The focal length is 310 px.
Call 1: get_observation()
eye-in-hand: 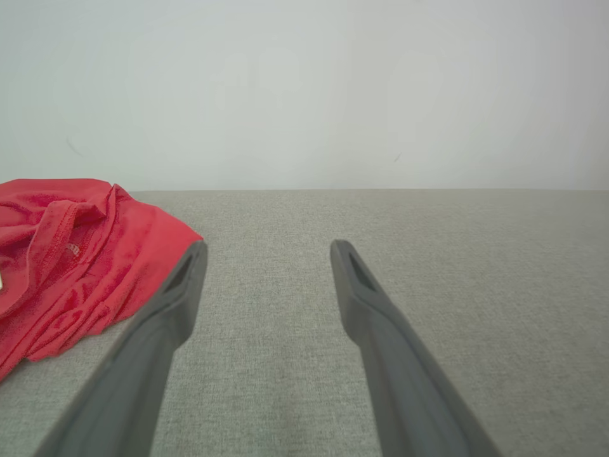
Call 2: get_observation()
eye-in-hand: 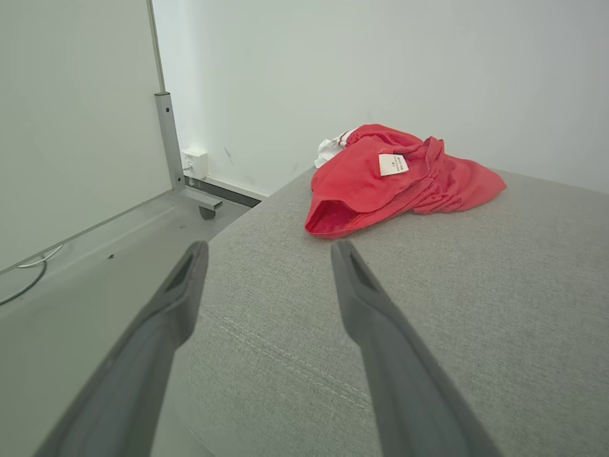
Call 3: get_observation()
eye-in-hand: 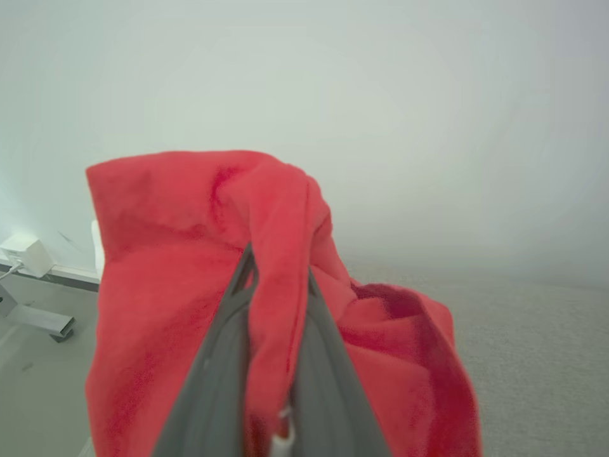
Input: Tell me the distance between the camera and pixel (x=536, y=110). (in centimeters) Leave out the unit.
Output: 35.1
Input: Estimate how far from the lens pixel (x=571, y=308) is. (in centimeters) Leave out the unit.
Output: 31.3
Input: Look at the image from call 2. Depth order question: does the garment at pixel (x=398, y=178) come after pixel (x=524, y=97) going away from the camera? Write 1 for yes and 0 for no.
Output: 0
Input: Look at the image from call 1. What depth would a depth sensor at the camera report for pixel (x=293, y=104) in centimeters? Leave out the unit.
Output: 52.3
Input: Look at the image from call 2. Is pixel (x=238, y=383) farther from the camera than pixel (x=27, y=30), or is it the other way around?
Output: pixel (x=27, y=30)
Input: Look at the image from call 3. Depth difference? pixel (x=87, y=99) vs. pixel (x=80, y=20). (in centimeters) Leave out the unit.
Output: 5.5
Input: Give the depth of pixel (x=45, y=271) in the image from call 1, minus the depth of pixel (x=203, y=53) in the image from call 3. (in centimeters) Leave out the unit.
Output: -18.1
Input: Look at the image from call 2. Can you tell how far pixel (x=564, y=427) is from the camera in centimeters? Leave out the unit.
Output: 20.2
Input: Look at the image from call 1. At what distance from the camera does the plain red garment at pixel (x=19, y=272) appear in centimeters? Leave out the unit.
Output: 17.8
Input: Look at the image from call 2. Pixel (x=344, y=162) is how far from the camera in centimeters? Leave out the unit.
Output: 39.9
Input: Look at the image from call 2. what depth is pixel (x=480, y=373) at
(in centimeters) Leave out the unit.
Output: 22.8
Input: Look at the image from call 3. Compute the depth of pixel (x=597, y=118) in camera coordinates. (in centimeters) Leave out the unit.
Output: 34.6
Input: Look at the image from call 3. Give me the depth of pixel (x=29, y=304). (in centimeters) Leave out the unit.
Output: 67.2
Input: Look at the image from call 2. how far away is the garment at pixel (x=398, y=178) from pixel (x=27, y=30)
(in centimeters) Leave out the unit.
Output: 75.5
